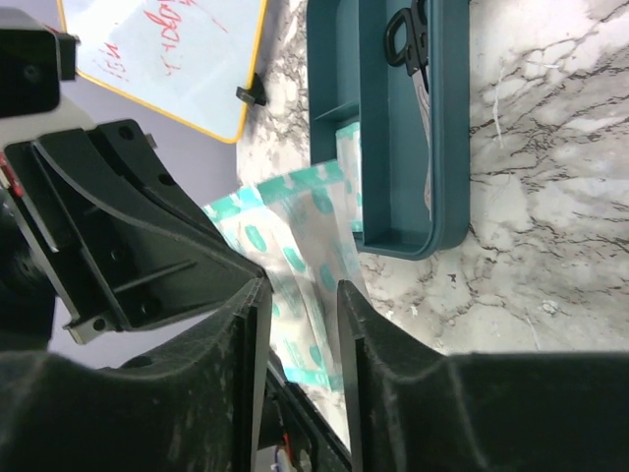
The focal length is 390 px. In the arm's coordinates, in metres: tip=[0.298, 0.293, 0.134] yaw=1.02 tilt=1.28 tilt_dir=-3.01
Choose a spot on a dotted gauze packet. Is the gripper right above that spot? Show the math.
Dotted gauze packet: at (287, 223)
Where the gripper would land: (309, 288)
Gap right in the picture ≈ 0.004 m
Gap up in the picture ≈ 0.025 m
Picture right, in the arm's axes = (cos(yaw), sin(yaw)) = (cos(1.02), sin(1.02)) = (0.523, 0.852)
Picture up, in the arm's axes = (-sin(yaw), cos(yaw)) = (-0.852, 0.523)
Move = gap right * picture right + gap up * picture up = 0.004 * (0.523, 0.852) + 0.025 * (-0.852, 0.523) = (-0.019, 0.016) m
Goal = tip + move = (0.298, 0.293) + (-0.019, 0.016) = (0.279, 0.309) m
Distance to move = sqrt((-0.019)^2 + 0.016^2) = 0.025 m
Lined up (within 0.02 m)? 0.025 >= 0.02, so no
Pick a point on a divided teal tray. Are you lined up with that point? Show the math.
Divided teal tray: at (341, 84)
Where the gripper would land: (309, 288)
Gap right in the picture ≈ -0.159 m (as if seen from straight overhead; perspective puts the point's pixel right of the landing spot)
Gap up in the picture ≈ 0.149 m
Picture right, in the arm's axes = (cos(yaw), sin(yaw)) = (cos(1.02), sin(1.02)) = (0.523, 0.852)
Picture up, in the arm's axes = (-sin(yaw), cos(yaw)) = (-0.852, 0.523)
Move = gap right * picture right + gap up * picture up = -0.159 * (0.523, 0.852) + 0.149 * (-0.852, 0.523) = (-0.210, -0.058) m
Goal = tip + move = (0.298, 0.293) + (-0.210, -0.058) = (0.088, 0.235) m
Distance to move = sqrt((-0.210)^2 + (-0.058)^2) = 0.218 m
Lined up (within 0.02 m)? 0.218 >= 0.02, so no
